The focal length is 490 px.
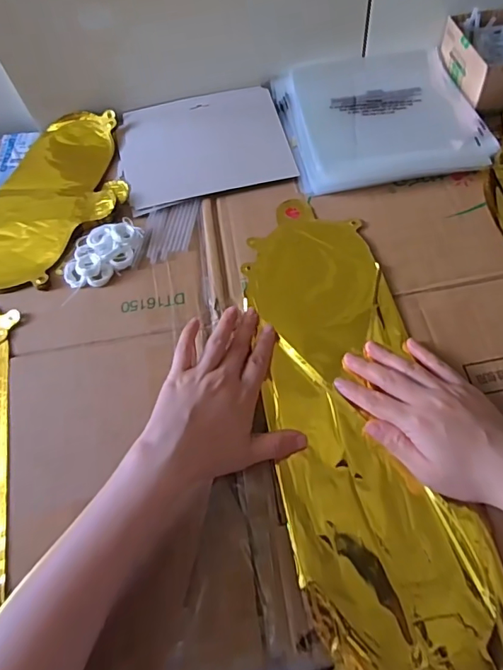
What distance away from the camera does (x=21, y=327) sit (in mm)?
497

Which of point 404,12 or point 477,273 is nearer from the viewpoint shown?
point 477,273

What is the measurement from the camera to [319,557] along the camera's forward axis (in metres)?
0.410

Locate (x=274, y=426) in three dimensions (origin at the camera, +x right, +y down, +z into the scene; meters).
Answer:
(0.020, 0.070, 0.446)

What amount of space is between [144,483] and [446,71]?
0.601m

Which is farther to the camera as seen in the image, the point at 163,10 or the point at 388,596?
the point at 163,10

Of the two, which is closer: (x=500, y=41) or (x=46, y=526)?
(x=46, y=526)

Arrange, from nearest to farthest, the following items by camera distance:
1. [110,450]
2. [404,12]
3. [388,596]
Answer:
[388,596] → [110,450] → [404,12]

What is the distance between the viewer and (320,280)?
19.25 inches

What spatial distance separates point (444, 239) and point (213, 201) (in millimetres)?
255

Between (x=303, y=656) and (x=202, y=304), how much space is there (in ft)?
0.903

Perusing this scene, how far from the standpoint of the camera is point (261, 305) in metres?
0.484

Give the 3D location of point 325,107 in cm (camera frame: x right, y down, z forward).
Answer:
(9.4, -29.1, 57.4)

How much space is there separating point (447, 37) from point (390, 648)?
0.635 metres

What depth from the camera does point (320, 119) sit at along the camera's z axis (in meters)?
0.563

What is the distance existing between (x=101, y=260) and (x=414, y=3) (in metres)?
0.603

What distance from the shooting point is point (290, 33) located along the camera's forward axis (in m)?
0.614

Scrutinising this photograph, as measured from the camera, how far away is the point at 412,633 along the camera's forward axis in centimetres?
39.0

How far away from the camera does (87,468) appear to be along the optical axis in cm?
43.8

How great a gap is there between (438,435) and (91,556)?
252mm

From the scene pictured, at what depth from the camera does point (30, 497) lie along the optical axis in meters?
0.438

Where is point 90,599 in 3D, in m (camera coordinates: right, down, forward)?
(-0.099, 0.153, 0.347)

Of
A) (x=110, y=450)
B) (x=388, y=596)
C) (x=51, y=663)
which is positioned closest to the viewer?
(x=51, y=663)
